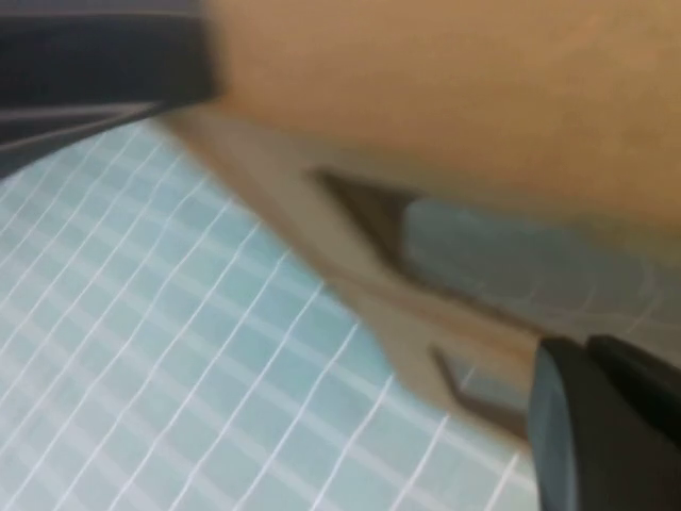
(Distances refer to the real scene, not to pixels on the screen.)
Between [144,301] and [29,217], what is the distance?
0.797ft

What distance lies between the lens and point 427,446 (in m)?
0.410

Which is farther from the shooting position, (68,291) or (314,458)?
(68,291)

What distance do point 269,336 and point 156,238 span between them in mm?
186

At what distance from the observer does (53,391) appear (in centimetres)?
57.5

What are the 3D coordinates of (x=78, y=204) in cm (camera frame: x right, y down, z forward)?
(-27.6, -6.3, 70.5)

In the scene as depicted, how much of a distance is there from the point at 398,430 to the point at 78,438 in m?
0.280

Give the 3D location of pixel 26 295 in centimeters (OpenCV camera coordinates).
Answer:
(-31.1, 3.3, 66.0)

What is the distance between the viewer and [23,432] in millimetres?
566

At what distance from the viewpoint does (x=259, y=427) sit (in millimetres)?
469

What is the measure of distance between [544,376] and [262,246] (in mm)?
463

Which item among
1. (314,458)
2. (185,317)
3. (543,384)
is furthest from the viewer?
(185,317)

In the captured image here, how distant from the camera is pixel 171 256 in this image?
0.601m

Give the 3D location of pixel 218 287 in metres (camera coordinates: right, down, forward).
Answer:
(-0.098, 0.022, 0.555)

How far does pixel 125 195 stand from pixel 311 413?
13.75 inches

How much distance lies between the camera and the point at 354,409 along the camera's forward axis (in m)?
0.443

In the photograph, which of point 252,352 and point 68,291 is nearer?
point 252,352

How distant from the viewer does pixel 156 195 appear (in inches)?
25.83

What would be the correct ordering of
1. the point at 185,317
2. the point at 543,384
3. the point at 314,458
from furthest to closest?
the point at 185,317 → the point at 314,458 → the point at 543,384

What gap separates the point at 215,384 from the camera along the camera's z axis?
0.505 metres

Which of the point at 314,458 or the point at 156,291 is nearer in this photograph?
the point at 314,458

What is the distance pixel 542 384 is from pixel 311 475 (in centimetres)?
35.1

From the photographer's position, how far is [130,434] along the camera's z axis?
51.5 centimetres
